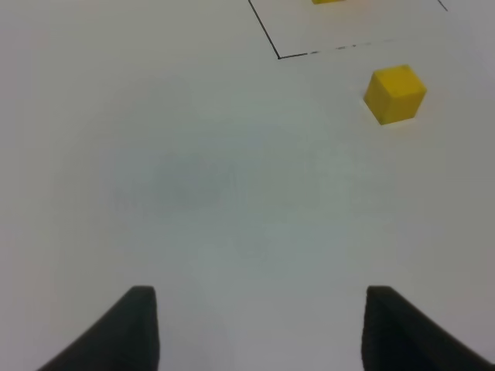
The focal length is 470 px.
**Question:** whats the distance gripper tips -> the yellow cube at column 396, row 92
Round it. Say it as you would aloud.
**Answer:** fifteen inches

